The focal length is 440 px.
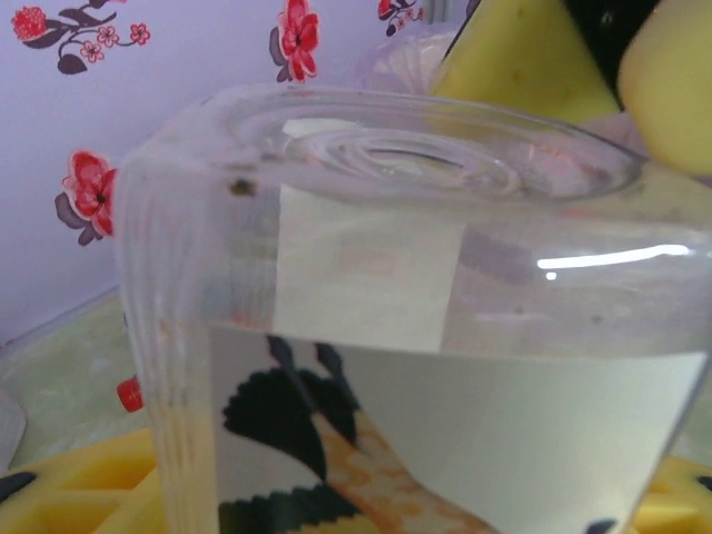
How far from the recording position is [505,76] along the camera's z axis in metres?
0.121

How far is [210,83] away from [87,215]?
220 mm

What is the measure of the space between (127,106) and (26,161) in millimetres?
119

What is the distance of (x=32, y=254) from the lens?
0.496 m

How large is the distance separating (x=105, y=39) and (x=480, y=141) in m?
0.501

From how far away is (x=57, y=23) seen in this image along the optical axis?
41.7cm

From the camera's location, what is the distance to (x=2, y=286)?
489mm

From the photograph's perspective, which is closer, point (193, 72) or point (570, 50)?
point (570, 50)

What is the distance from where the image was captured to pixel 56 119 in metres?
0.451

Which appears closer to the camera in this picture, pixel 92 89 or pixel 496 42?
pixel 496 42

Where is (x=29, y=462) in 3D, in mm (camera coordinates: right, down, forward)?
(-302, 181, 400)

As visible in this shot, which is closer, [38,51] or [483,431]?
[483,431]

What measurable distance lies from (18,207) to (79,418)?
0.234 meters

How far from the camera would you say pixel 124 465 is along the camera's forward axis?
6.9 cm

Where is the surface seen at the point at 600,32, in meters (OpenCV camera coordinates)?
(0.060, -0.057, 0.105)

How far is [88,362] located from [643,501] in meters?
0.543

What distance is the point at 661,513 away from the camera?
0.191 feet

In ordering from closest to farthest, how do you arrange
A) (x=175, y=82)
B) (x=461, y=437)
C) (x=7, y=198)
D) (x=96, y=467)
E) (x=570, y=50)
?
(x=461, y=437) → (x=96, y=467) → (x=570, y=50) → (x=7, y=198) → (x=175, y=82)

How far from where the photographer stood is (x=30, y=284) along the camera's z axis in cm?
50.9

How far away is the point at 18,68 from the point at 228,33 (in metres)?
0.226

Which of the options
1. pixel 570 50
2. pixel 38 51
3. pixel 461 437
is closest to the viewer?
pixel 461 437

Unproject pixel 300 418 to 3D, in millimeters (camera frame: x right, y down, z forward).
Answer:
(-5, 14, 40)

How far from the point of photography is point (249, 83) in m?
0.584
